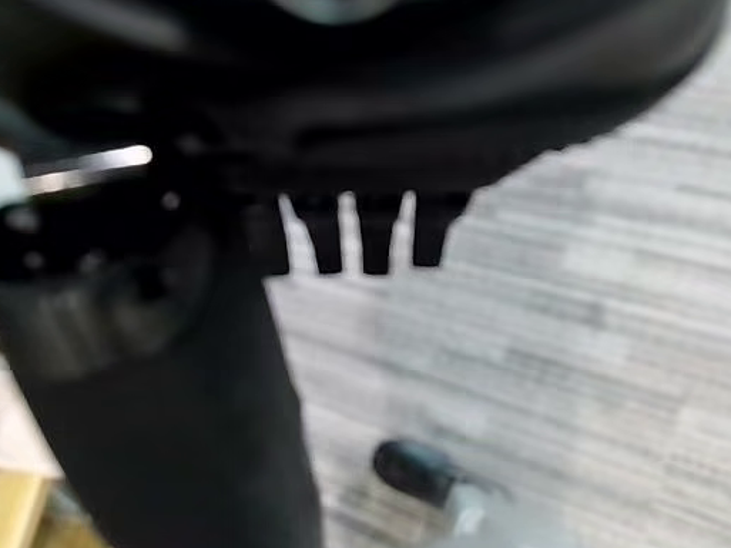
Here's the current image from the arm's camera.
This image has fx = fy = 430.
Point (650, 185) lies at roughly 54.7 cm from the camera.
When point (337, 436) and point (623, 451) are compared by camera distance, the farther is point (337, 436).
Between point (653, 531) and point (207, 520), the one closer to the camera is point (207, 520).
